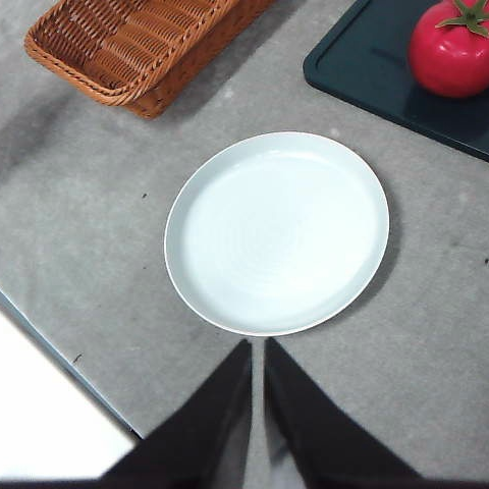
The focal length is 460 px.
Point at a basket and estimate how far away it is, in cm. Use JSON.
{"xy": [130, 53], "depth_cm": 52.7}
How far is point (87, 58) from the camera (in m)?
0.540
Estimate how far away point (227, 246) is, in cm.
39.0
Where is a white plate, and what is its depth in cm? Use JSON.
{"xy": [275, 239], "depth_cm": 38.2}
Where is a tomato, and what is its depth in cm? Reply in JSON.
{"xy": [464, 40], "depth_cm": 34.6}
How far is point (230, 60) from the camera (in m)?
0.493
